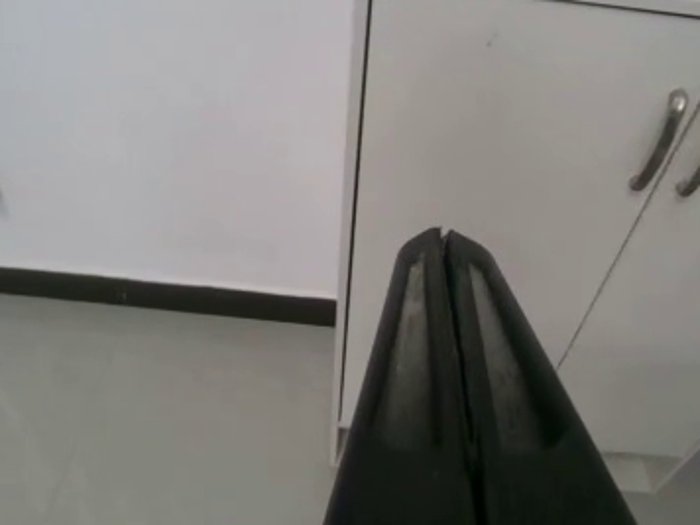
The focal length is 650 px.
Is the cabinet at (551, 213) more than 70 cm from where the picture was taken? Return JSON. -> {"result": false}
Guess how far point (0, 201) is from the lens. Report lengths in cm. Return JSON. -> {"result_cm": 84.7}
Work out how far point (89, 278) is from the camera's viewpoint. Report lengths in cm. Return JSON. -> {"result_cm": 93.3}
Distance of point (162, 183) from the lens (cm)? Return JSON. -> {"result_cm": 79.8}
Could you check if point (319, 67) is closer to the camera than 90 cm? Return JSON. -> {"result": true}
